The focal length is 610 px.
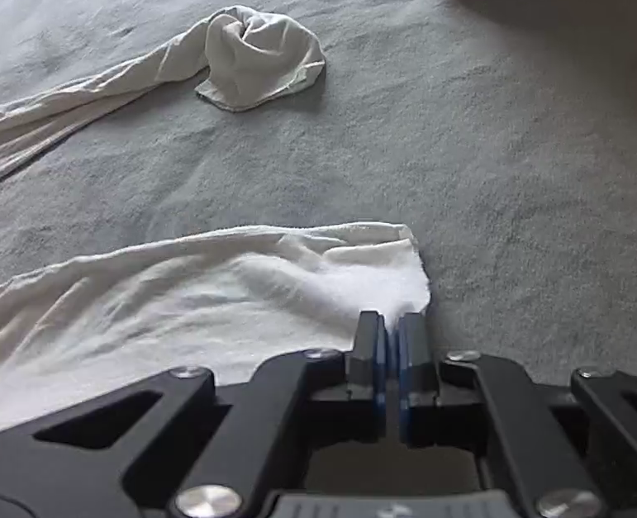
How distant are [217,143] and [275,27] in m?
0.085

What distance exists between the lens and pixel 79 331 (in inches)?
9.53

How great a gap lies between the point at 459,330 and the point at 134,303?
0.413 feet

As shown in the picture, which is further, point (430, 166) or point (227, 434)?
point (430, 166)

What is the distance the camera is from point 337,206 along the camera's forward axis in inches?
10.58

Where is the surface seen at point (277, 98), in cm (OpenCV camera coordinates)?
(-2.4, -9.0, 33.9)

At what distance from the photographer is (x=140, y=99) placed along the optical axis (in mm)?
403

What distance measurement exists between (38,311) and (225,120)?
154 millimetres

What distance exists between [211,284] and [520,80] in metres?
0.174

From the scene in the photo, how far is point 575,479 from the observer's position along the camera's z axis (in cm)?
6.4

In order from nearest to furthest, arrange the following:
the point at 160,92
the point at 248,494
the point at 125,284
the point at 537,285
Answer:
the point at 248,494, the point at 537,285, the point at 125,284, the point at 160,92

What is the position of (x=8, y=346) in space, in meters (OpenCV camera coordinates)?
(-0.139, 0.043, 0.250)

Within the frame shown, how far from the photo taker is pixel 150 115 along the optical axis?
1.262 ft

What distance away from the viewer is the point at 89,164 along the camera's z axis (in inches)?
14.43

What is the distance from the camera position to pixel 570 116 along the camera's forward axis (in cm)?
25.1

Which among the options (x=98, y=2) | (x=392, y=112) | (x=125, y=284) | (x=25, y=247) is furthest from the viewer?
(x=98, y=2)

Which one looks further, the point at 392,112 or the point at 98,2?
the point at 98,2

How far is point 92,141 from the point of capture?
385 millimetres

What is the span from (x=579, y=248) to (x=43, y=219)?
294 mm

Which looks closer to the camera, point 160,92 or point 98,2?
point 160,92

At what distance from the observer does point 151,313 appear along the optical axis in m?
0.233

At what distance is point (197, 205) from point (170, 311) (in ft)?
0.285

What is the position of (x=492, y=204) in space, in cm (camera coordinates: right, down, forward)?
(6.9, -2.1, 23.7)
